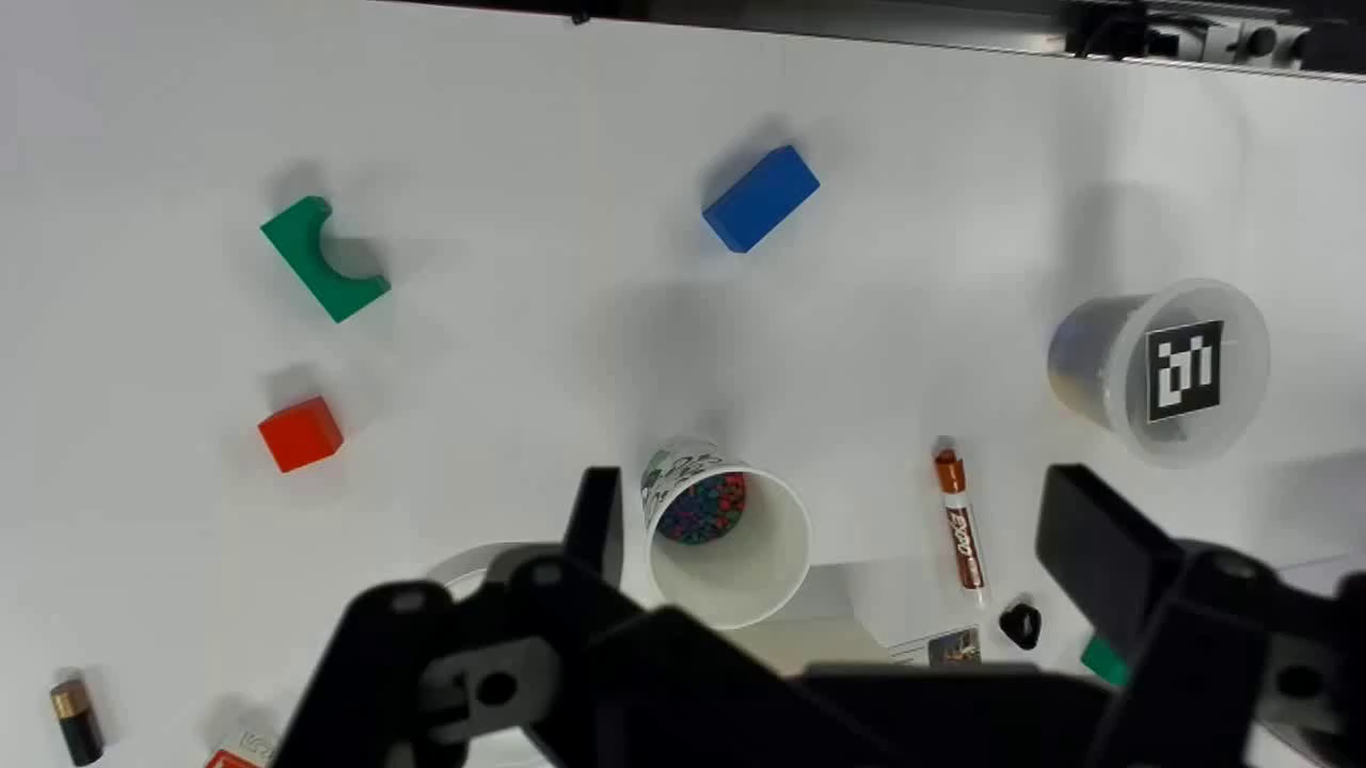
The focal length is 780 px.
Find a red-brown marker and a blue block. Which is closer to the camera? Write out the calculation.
Red-brown marker: at (964, 533), depth ≈ 54.4 cm
Blue block: at (762, 200), depth ≈ 44.1 cm
Compare the depths: 44.1 < 54.4
Closer to the camera: blue block
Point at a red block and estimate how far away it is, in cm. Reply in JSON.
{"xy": [302, 433], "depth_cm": 43.3}
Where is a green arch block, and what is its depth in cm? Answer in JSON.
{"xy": [319, 266], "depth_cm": 42.0}
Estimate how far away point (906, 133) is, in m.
0.488
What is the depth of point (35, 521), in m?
0.437
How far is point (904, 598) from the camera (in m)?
0.557
